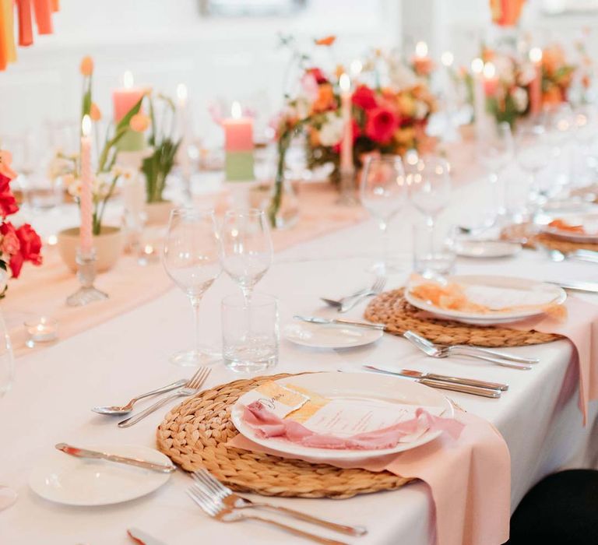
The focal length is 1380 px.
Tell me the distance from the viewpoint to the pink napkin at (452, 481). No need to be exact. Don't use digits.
Five feet.
